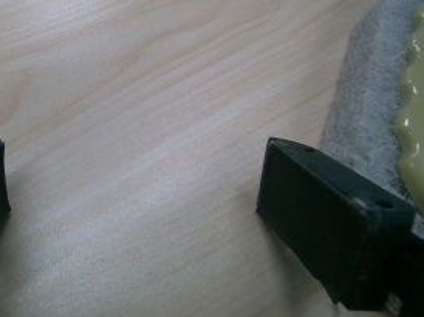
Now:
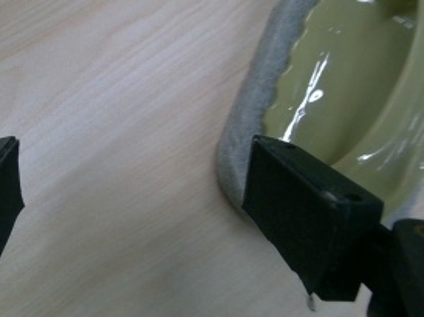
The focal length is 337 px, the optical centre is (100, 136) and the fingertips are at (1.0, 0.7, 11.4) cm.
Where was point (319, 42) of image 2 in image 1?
out of view
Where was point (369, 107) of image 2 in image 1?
out of view
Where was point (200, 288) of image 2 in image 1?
out of view
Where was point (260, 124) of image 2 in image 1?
[391, 133]
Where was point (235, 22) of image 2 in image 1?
[307, 40]
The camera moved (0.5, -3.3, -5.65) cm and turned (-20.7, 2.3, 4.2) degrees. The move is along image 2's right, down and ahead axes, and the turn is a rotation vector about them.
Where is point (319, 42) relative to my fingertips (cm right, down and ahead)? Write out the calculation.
In image 1: out of view, so can't triangulate
Depth by eye ≈ 14.5 cm
Right of the camera = (x − centre x) × depth ÷ focal length = (319 − 100) × 14.5 ÷ 337 = 9.4 cm
Down from the camera = (y − centre y) × depth ÷ focal length = (42 − 136) × 14.5 ÷ 337 = -4.0 cm
Offset = (right, down, depth) − fingertips = (9.4, -4.0, 14.5) − (1.0, 0.7, 11.4) = (8.4, -4.7, 3.1) cm
Would closing now pinch that exact spot? no
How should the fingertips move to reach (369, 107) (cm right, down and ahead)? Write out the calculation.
In image 1: out of view, so can't triangulate
Depth by eye ≈ 12.9 cm
Right of the camera = (x − centre x) × depth ÷ focal length = (369 − 100) × 12.9 ÷ 337 = 10.3 cm
Down from the camera = (y − centre y) × depth ÷ focal length = (107 − 136) × 12.9 ÷ 337 = -1.1 cm
Offset = (right, down, depth) − fingertips = (10.3, -1.1, 12.9) − (1.0, 0.7, 11.4) = (9.3, -1.8, 1.5) cm
Would closing now pinch that exact spot? no
